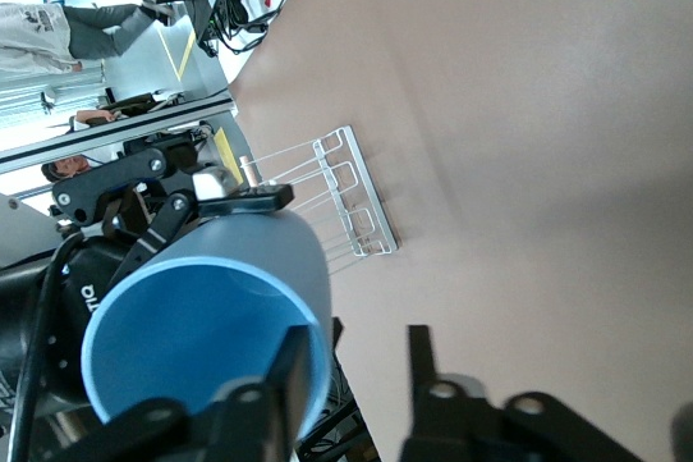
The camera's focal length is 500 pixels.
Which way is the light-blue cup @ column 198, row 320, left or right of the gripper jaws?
left

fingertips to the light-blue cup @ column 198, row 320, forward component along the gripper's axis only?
Estimated 4.5 centimeters.

